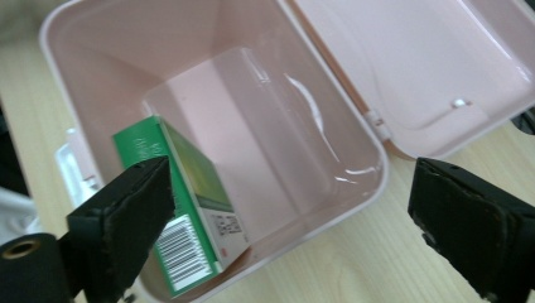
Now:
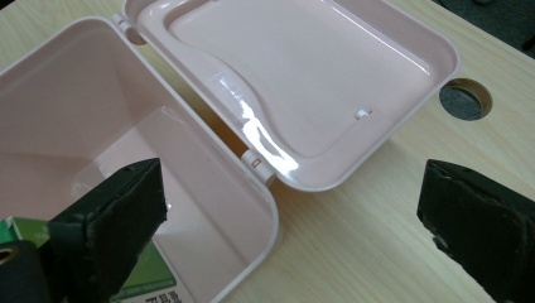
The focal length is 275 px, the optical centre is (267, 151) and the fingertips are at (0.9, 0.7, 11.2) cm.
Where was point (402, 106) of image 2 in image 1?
[498, 106]
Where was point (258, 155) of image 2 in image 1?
[379, 116]
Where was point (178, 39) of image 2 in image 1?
out of view
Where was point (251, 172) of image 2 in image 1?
[371, 129]
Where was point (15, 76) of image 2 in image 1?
out of view
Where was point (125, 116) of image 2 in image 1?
[206, 47]
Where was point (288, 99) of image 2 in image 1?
[393, 71]
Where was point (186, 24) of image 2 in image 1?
out of view
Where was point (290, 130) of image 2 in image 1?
[392, 101]
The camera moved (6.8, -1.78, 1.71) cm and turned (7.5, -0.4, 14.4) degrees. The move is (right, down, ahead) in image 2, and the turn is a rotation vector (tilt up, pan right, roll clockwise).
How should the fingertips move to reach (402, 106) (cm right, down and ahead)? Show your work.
Match in image 1: (498, 106)
Lens distortion: small
Corrected for the turn = (498, 106) rotated by (-7.5, 0.4, -14.4) degrees = (482, 87)
Parallax in x = 482 - 402 = 80 px
Pixels from centre = 482 - 267 = 215 px
Depth = (focal length * move right - pixels from centre * move ahead) / parallax = (275 * 6.8 - 215 * 1.71) / 80 = (1870 - 367.65) / 80 = 1502.35 / 80 = 18.8 cm
Right of the camera = (x - centre x) * depth / focal length = (402 - 267) * 18.8 / 275 = 9.2 cm
Down from the camera = (y - centre y) * depth / focal length = (106 - 151) * 18.8 / 275 = -3.1 cm
Offset = (right, down, depth) - fingertips = (9.2, -3.1, 18.8) - (0.9, 0.7, 11.2) = (8.3, -3.8, 7.6) cm
Is that point where the fingertips would close? no
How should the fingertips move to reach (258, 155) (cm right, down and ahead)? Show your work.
Match in image 1: (379, 116)
Lens distortion: small
Corrected for the turn = (379, 116) rotated by (-7.5, 0.4, -14.4) degrees = (372, 125)
Parallax in x = 372 - 258 = 114 px
Pixels from centre = 372 - 267 = 105 px
Depth = (focal length * move right - pixels from centre * move ahead) / parallax = (275 * 6.8 - 105 * 1.71) / 114 = (1870 - 179.55) / 114 = 1690.45 / 114 = 14.8 cm
Right of the camera = (x - centre x) * depth / focal length = (258 - 267) * 14.8 / 275 = -0.5 cm
Down from the camera = (y - centre y) * depth / focal length = (155 - 151) * 14.8 / 275 = 0.2 cm
Offset = (right, down, depth) - fingertips = (-0.5, 0.2, 14.8) - (0.9, 0.7, 11.2) = (-1.4, -0.5, 3.6) cm
Is that point where the fingertips would close? no
